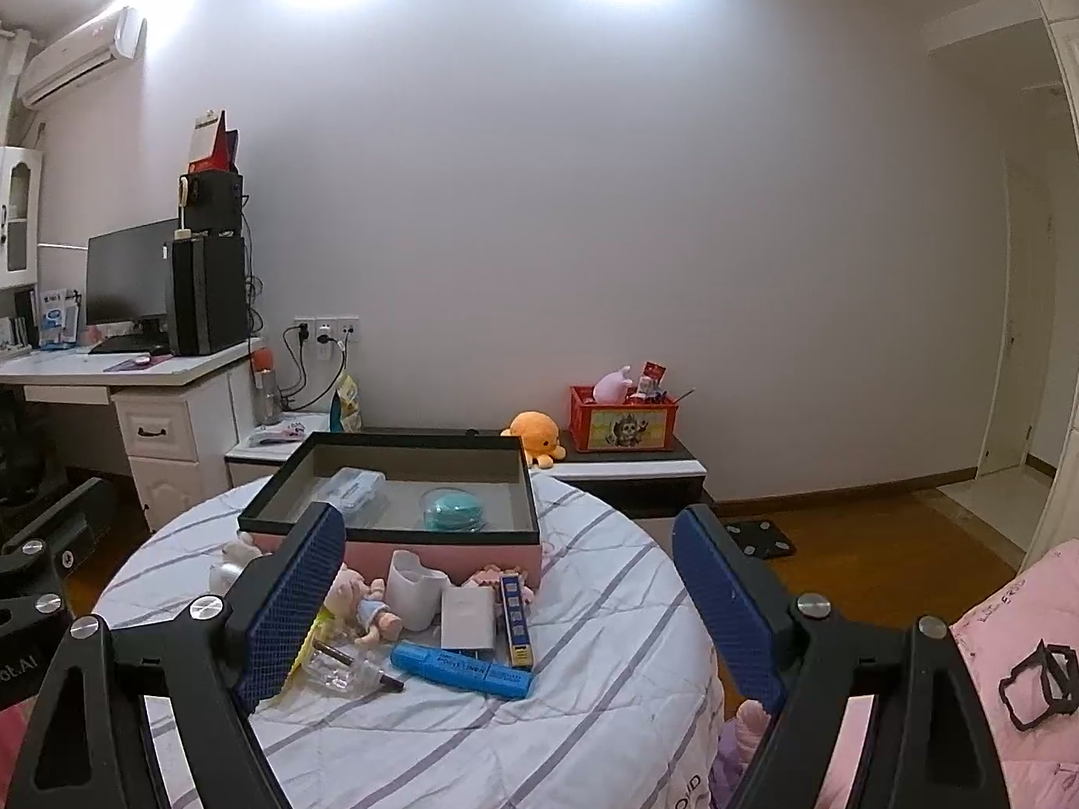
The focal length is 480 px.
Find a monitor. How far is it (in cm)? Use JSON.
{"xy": [126, 264], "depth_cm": 132.3}
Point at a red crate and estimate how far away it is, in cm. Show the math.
Pixel: (641, 424)
Edge pixels: (570, 418), (674, 423)
Apparent size = √((674 − 570)² + (423 − 418)²) = 104 px
Actual size ≈ 34.0 cm
Depth = focal length × actual size / apparent size = 480 × 34.0 / 104 = 156.9 cm
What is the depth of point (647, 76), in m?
1.397
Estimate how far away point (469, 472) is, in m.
0.603
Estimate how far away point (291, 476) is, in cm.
51.1
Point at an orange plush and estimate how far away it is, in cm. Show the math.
Pixel: (534, 428)
Edge pixels: (517, 416), (556, 459)
Apparent size = √((556 − 517)² + (459 − 416)²) = 58 px
Actual size ≈ 17.2 cm
Depth = focal length × actual size / apparent size = 480 × 17.2 / 58 = 142.3 cm
